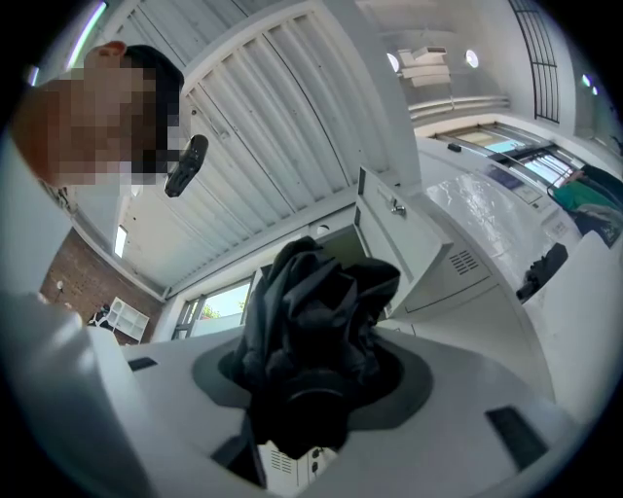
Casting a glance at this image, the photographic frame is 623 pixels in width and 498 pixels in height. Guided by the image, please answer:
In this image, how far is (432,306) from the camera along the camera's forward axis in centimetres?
28.7

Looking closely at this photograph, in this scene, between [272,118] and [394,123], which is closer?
[394,123]

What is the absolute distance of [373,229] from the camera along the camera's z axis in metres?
0.43

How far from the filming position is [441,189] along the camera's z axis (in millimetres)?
594

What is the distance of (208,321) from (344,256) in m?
2.54

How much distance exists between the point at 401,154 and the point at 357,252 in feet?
3.74

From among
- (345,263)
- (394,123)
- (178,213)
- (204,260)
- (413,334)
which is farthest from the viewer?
(204,260)

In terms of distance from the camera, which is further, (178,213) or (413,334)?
(178,213)

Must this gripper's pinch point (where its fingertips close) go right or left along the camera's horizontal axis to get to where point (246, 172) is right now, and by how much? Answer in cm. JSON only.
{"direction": "left", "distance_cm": 69.7}

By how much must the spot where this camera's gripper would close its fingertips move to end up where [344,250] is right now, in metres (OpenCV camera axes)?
(0.166, -0.039, 0.622)

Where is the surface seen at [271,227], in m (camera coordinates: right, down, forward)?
(-0.539, -0.268, 1.865)

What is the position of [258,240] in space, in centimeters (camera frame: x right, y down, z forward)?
(-70.1, -8.9, 184.0)

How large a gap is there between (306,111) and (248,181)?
0.92m

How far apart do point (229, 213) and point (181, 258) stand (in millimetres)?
1594

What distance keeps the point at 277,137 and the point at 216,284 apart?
2.43m

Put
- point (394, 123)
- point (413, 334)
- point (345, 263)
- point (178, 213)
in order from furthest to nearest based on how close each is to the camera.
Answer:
1. point (178, 213)
2. point (394, 123)
3. point (345, 263)
4. point (413, 334)

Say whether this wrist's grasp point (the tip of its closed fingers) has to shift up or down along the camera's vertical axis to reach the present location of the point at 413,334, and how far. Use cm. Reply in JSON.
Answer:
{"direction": "down", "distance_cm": 14.9}

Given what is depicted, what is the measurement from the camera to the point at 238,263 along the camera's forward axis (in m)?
1.97

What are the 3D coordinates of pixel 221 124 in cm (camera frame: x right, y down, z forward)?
(-88.5, -119.6, 104.3)

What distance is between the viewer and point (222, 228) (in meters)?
1.85

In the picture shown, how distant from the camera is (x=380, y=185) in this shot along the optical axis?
0.35 meters

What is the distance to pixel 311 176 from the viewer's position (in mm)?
1503

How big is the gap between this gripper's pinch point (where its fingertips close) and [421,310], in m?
0.35

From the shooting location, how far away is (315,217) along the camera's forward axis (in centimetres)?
162.6

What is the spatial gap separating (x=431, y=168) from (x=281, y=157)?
67.17 inches

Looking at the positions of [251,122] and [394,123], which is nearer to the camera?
[394,123]

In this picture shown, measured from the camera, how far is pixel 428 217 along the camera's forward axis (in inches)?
7.79
